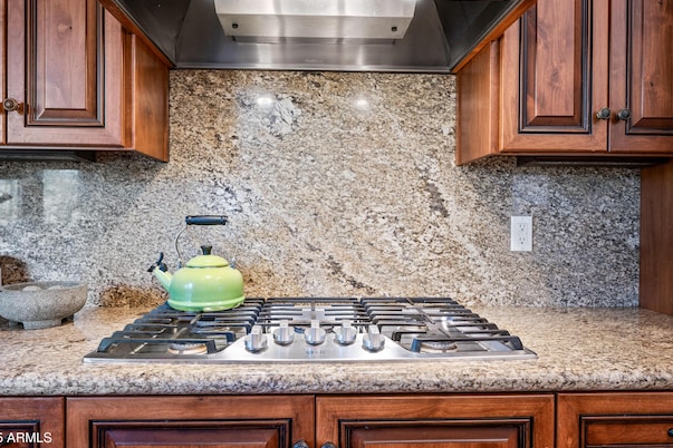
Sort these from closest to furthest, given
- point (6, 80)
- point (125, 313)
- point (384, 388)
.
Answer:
point (384, 388)
point (6, 80)
point (125, 313)

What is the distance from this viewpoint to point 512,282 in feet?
5.54

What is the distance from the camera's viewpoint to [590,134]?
1340mm

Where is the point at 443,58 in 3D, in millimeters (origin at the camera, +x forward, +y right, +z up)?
(1618, 370, 573)

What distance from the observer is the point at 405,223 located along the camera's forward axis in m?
1.67

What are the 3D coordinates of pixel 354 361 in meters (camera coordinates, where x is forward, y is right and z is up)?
(1.01, 0.04, -0.30)

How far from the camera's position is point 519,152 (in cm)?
134

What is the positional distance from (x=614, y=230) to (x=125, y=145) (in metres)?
1.65

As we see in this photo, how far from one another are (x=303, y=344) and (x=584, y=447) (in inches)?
25.4

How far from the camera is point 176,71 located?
1609mm

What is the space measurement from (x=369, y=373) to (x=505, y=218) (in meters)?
0.96

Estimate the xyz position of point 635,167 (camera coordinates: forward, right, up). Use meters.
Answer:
(1.66, 1.05, 0.20)

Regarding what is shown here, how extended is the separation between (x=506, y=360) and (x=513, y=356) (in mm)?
22

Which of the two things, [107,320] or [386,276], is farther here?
[386,276]

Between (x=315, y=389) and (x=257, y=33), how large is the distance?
1055mm

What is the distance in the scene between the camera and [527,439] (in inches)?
39.2

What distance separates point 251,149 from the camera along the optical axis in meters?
1.64

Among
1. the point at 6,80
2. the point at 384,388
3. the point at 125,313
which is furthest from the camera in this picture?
the point at 125,313

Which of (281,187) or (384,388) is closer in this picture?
(384,388)

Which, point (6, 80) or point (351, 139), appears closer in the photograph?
point (6, 80)

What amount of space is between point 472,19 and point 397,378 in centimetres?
104

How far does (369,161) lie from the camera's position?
1.66 metres

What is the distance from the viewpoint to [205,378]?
3.06 feet
